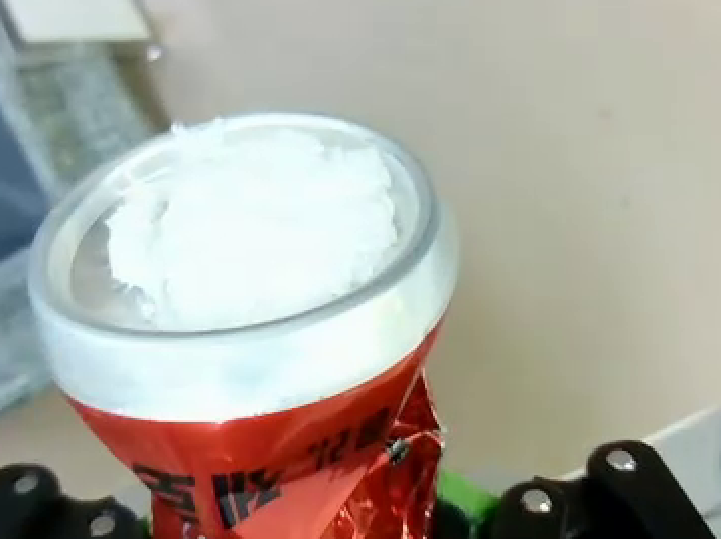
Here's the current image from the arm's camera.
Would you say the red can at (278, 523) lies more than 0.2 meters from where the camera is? no
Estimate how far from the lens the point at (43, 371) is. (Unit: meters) approx. 0.200 meters
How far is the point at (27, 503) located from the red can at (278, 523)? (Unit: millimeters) approx. 40 millimeters
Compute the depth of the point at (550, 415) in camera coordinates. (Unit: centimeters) approx. 27.8 centimeters
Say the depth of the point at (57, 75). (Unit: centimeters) approx. 19.1 centimeters
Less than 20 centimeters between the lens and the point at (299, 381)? yes
